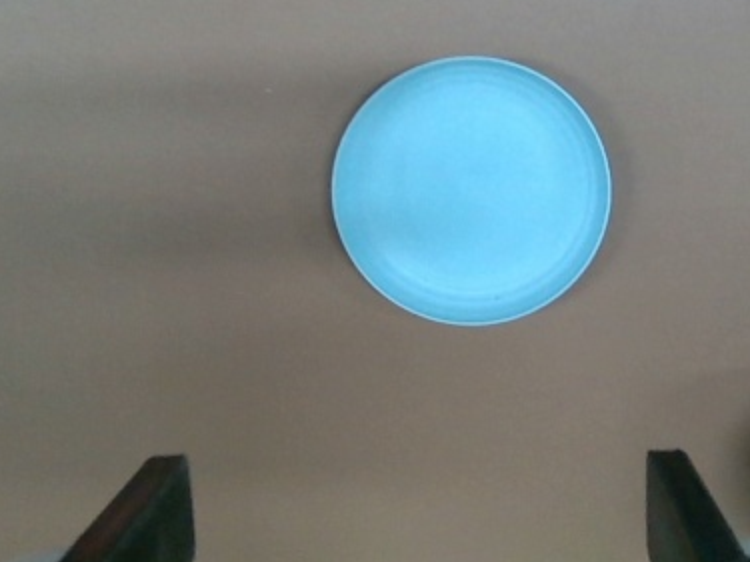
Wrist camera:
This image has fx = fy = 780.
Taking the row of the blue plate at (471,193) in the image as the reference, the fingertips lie below it.
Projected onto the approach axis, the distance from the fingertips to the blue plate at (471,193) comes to 41.4 centimetres.
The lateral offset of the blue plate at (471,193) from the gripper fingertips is 1.3 centimetres to the right.
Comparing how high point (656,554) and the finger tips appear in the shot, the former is lower.
